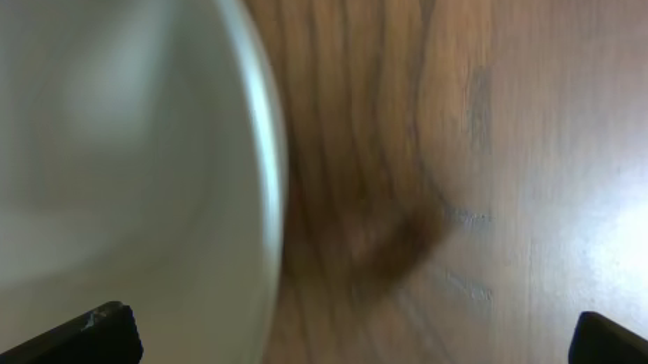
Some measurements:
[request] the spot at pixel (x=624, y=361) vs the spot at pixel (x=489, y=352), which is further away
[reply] the spot at pixel (x=489, y=352)
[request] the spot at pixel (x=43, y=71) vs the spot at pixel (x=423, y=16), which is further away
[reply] the spot at pixel (x=43, y=71)
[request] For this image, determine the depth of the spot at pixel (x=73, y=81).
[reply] about 13.9 cm
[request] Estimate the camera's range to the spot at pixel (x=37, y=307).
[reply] about 15.7 cm
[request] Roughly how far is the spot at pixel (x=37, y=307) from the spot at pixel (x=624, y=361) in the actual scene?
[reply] about 17.0 cm
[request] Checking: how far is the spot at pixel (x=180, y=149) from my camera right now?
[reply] about 13.8 cm
